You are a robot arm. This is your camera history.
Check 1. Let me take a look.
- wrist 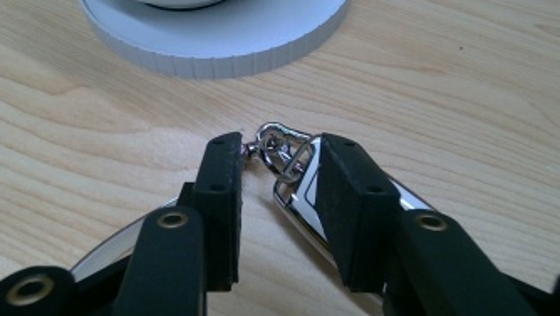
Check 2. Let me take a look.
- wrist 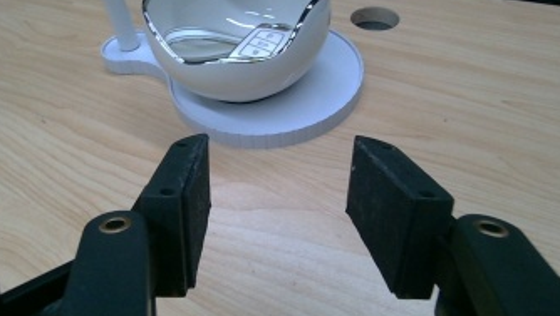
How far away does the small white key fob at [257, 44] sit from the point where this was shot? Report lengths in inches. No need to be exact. 11 inches
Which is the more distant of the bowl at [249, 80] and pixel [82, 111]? pixel [82, 111]
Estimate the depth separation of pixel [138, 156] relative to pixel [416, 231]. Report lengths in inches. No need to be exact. 8 inches
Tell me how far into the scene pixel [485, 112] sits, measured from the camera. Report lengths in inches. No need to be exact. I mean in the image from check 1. 7 inches
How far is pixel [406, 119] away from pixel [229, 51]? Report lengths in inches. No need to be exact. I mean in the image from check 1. 4 inches
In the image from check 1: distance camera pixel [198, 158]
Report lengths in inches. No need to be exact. 7 inches
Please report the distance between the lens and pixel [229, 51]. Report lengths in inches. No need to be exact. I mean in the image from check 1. 7 inches
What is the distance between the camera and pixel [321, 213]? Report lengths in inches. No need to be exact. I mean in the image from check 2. 9 inches
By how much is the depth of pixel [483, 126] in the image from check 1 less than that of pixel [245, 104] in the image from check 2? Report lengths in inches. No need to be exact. 4 inches
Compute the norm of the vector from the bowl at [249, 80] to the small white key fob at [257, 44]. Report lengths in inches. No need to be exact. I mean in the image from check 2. 2 inches
